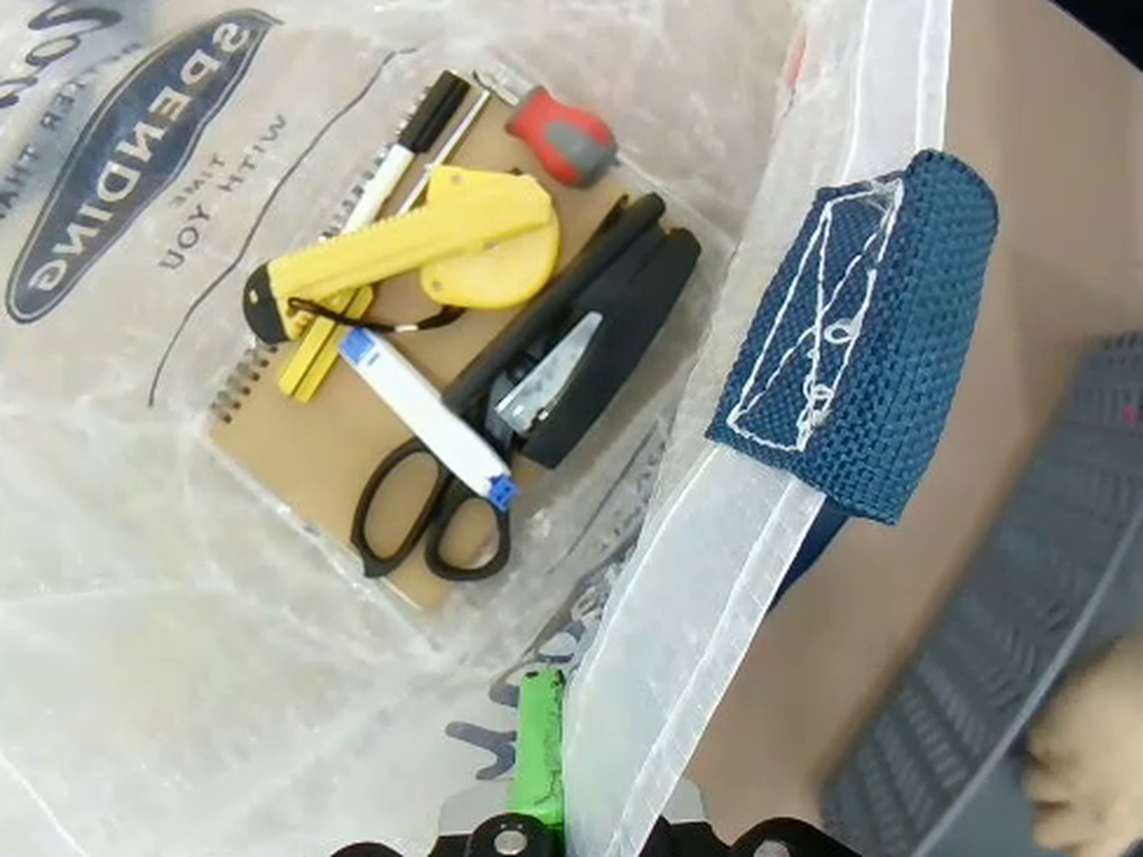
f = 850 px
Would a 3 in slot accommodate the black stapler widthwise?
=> Yes
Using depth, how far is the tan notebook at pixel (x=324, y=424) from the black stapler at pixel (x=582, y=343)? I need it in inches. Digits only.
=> 3.7
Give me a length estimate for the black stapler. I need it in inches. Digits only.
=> 3.1
